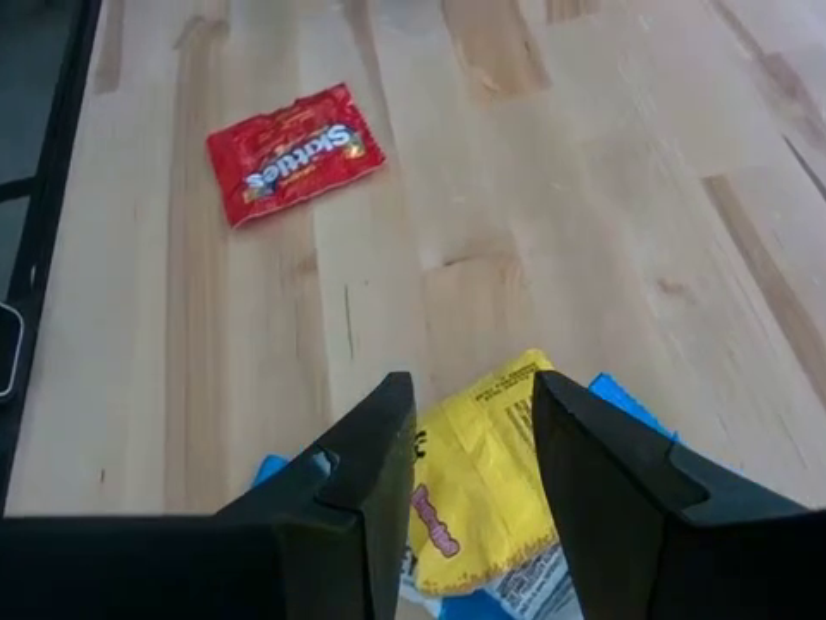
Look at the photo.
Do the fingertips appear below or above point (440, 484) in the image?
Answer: above
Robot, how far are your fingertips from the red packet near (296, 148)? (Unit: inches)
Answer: 9 inches
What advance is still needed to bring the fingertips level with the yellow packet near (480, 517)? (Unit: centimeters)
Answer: 4 centimeters
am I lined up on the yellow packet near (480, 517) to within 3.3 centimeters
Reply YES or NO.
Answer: NO
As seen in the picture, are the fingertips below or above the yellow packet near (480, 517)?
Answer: above
